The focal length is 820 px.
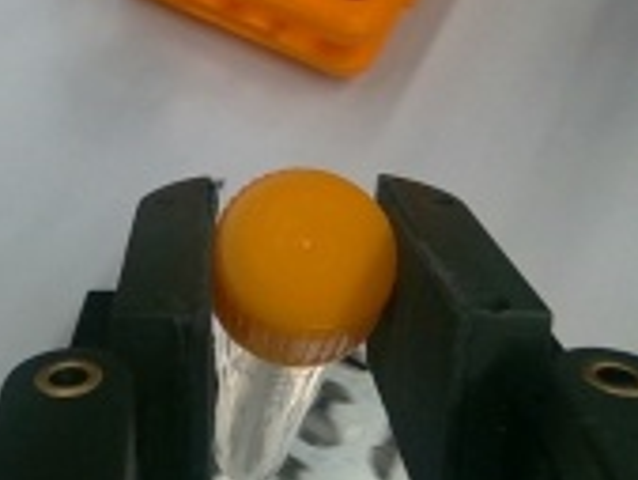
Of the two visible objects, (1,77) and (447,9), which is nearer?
(1,77)

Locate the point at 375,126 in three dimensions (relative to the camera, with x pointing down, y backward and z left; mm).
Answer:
(-49, -357, -23)

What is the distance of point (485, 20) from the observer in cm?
39.1

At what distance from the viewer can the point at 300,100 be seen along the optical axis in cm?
35.7

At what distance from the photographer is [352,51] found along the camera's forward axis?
343mm

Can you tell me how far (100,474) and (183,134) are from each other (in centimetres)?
29.2

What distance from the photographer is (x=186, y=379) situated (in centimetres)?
7.5

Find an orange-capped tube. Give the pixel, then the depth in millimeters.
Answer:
(288, 308), 86 millimeters

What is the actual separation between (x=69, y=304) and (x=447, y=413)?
9.73 inches

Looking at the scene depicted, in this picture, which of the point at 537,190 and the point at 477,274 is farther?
the point at 537,190

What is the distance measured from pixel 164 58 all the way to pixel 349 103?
0.084 metres

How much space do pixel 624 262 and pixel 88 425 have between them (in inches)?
12.24

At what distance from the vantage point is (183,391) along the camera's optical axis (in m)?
0.075

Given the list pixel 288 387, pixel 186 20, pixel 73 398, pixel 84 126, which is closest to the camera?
pixel 73 398

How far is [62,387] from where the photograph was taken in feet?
0.226

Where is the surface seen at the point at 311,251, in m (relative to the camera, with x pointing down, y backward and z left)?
(0.001, -0.086, 0.001)

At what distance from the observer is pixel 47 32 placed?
1.169ft

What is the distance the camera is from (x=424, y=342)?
8.3 centimetres
